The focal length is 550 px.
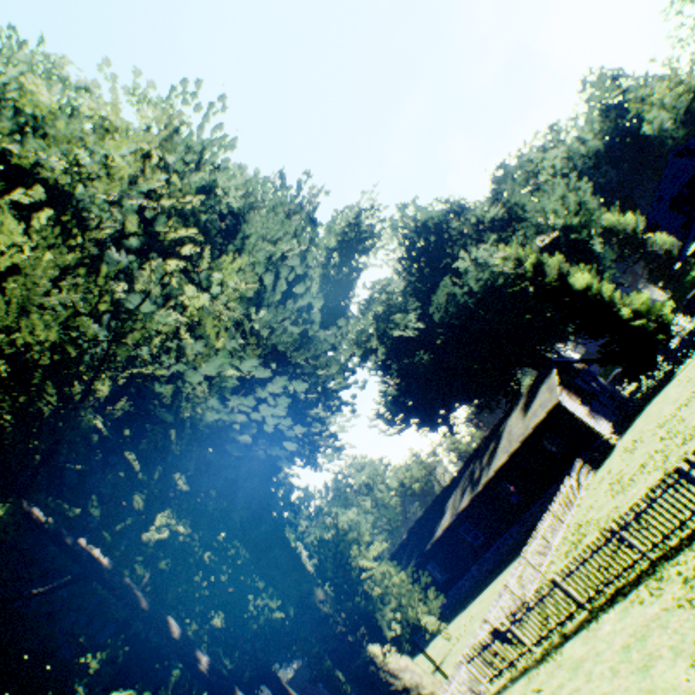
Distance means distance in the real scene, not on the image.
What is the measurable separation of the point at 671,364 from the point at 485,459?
1399cm

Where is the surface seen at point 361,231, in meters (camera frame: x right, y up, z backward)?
(0.83, 8.11, -39.29)

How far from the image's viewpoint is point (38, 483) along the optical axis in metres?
16.5

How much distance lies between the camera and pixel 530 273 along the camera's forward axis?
45823 mm

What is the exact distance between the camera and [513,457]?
40.0m

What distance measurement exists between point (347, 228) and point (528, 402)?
18.2 metres

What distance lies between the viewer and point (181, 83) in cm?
2977

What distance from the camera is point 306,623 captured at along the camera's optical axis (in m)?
25.8

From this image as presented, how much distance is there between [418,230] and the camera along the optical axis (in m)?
62.5

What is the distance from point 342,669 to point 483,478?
19.3 m

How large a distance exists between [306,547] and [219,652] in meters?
19.5

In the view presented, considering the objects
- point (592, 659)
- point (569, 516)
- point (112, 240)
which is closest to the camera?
point (592, 659)

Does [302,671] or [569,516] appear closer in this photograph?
[569,516]

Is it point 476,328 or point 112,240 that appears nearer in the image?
point 112,240

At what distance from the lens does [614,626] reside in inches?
550

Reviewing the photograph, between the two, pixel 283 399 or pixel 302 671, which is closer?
pixel 283 399

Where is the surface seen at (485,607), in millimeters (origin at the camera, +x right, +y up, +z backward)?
(7764, -14905, -31934)

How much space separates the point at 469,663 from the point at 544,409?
2153 centimetres

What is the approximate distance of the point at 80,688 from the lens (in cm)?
5809

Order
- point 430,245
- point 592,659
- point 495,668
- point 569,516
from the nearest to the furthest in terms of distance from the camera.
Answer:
point 592,659 → point 495,668 → point 569,516 → point 430,245

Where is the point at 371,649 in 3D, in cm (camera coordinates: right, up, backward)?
(101, -1354, -2458)

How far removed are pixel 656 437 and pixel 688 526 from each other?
1424 cm

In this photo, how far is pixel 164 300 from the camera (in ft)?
65.8
